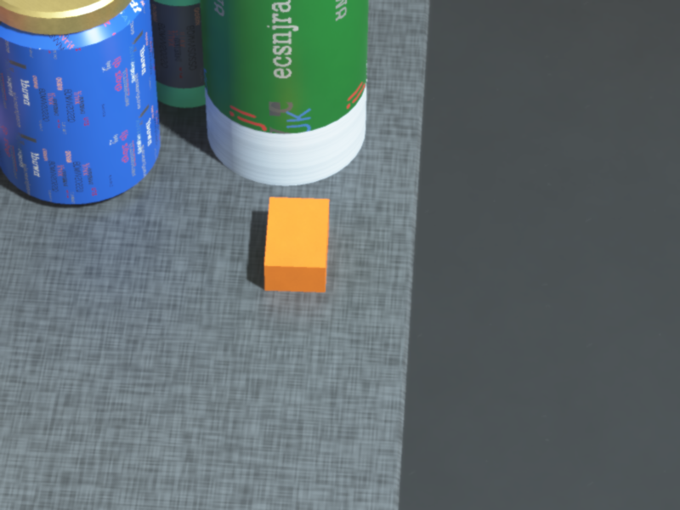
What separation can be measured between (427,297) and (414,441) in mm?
165

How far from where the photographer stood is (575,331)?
78.55 inches

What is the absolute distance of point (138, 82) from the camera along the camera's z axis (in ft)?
3.733

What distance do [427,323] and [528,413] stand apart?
0.437 ft

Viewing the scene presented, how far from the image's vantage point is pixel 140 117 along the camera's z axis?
1156 mm

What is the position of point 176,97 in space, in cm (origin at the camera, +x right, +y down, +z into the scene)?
(-9.1, -8.8, 122.7)

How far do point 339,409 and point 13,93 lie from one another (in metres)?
0.232

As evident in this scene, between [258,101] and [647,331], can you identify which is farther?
[647,331]

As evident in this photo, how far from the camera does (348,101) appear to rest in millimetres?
1167

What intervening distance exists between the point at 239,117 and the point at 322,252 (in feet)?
0.292

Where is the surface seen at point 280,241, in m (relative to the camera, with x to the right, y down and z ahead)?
(-0.031, -0.007, 1.140)

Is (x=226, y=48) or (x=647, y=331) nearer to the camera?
(x=226, y=48)

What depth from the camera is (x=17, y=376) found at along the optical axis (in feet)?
3.626

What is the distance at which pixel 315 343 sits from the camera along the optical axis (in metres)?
1.120

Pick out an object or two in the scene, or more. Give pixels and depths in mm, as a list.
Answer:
- block (297, 245): 1138 mm

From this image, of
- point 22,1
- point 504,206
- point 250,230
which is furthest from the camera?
point 504,206

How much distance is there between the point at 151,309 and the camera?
113.5 centimetres

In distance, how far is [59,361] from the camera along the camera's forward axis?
1.112 meters
